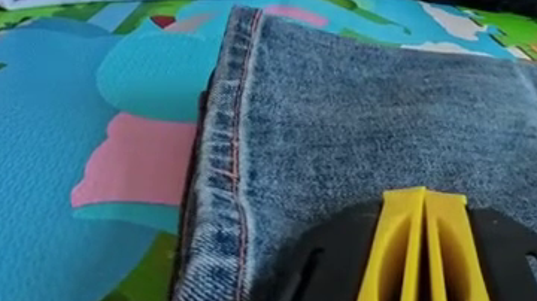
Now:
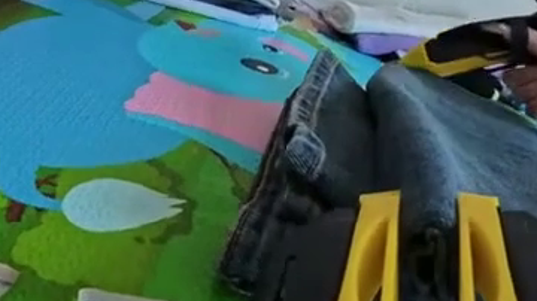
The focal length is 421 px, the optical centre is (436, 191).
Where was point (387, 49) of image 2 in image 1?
out of view
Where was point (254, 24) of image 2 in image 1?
out of view
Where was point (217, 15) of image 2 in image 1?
out of view
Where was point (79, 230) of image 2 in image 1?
out of view
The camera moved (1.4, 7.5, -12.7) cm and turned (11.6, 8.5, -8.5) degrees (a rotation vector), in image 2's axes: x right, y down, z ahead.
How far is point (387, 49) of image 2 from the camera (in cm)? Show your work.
In image 1: out of view, so can't triangulate
Depth by eye: about 86.2 cm
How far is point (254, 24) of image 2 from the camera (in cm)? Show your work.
In image 1: out of view, so can't triangulate
Depth by eye: about 64.5 cm
